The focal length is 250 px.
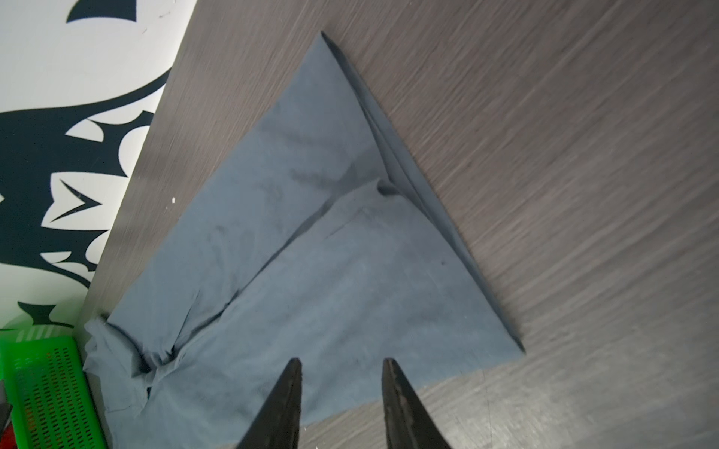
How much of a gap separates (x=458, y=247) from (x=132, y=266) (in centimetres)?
46.3

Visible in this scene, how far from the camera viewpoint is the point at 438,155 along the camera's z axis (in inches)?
6.28

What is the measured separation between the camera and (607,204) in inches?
4.79

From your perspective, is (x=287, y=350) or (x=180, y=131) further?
(x=180, y=131)

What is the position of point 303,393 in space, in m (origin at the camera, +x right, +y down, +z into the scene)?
(-0.036, 0.138, 0.221)

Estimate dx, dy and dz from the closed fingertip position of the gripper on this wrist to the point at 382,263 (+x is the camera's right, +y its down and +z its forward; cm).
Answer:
(2.8, -2.6, 8.5)

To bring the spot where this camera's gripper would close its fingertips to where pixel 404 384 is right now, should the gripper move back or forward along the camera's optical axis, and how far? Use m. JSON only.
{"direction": "back", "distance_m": 0.018}

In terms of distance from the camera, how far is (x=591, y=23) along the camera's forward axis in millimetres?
122

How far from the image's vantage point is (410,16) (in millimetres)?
164

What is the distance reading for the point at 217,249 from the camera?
275mm

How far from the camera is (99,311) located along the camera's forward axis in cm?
46.6

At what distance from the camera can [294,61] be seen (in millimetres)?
214

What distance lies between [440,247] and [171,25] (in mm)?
391

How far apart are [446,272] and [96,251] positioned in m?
0.620

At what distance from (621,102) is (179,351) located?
0.438m

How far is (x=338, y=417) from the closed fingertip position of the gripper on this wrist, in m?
0.147

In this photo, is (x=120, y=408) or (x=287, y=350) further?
(x=120, y=408)

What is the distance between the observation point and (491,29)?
143mm

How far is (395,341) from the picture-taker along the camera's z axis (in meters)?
0.177

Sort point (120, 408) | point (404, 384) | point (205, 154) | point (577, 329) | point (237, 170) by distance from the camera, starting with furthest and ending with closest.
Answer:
point (120, 408)
point (205, 154)
point (237, 170)
point (577, 329)
point (404, 384)

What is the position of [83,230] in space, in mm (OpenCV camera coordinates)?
(-447, 6, 430)

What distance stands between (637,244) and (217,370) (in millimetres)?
354

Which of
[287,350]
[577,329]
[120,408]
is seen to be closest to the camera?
[577,329]

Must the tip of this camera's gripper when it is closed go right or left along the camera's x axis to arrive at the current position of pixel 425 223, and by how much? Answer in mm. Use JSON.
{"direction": "right", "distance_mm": 54}

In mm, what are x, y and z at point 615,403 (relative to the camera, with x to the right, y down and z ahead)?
(133, 81, 123)

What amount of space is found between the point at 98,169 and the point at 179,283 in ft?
0.735

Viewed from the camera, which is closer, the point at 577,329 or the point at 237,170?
the point at 577,329
